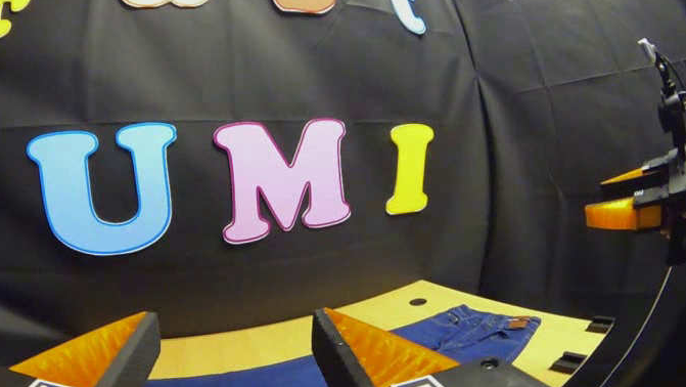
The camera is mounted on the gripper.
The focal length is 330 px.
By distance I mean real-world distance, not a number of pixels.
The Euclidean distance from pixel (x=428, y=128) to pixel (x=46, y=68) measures 1.036 meters.
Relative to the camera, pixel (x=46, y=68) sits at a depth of 0.418 meters.
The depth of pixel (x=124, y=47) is 0.509 meters.
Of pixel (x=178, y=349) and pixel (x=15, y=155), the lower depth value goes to pixel (x=15, y=155).
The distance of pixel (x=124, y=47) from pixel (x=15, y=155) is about 0.362 meters.
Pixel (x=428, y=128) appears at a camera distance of 0.978 meters.
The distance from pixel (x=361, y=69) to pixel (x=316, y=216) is 0.454 meters.
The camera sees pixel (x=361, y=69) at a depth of 0.827 meters.
